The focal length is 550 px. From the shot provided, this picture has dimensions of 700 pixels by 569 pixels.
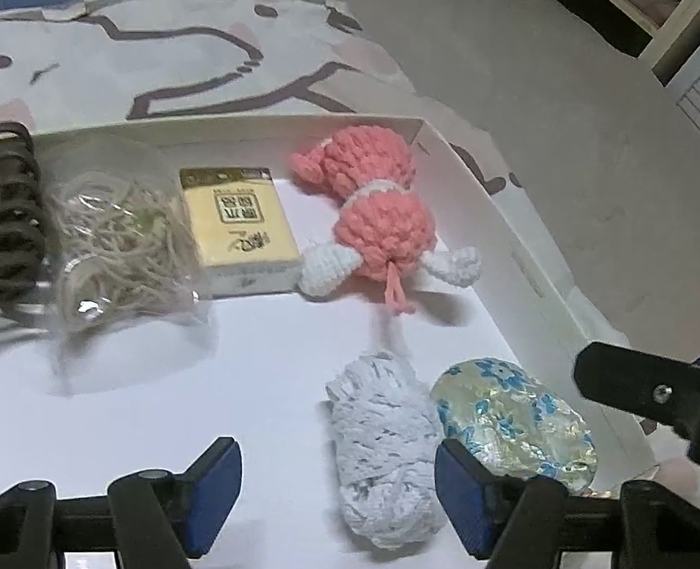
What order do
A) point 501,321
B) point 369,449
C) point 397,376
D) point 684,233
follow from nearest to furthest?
point 369,449 < point 397,376 < point 501,321 < point 684,233

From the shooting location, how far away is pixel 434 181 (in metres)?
0.367

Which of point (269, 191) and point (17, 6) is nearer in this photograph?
point (269, 191)

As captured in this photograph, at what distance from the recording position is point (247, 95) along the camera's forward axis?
0.384 meters

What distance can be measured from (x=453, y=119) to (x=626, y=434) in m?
0.277

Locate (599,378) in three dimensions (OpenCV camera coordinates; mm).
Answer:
(76, 28, 153)

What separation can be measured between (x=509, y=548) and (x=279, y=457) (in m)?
0.175

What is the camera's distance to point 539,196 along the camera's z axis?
484 mm

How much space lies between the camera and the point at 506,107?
1.869 ft

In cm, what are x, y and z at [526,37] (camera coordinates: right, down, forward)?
(27.0, -38.4, 75.6)

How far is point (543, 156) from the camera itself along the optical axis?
1.759ft

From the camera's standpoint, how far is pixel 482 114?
0.535m

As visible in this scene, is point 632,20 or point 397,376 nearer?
point 397,376

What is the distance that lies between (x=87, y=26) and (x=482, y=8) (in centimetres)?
61.6

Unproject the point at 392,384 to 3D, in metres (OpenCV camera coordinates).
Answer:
(0.018, 0.042, 0.229)

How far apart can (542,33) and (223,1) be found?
0.578 metres

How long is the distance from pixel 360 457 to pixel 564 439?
112 millimetres

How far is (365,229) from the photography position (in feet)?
0.939

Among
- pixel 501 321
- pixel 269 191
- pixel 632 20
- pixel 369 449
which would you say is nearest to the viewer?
pixel 369 449

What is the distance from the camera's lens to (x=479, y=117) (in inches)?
20.84

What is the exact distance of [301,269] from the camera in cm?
28.2

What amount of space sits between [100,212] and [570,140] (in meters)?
0.527
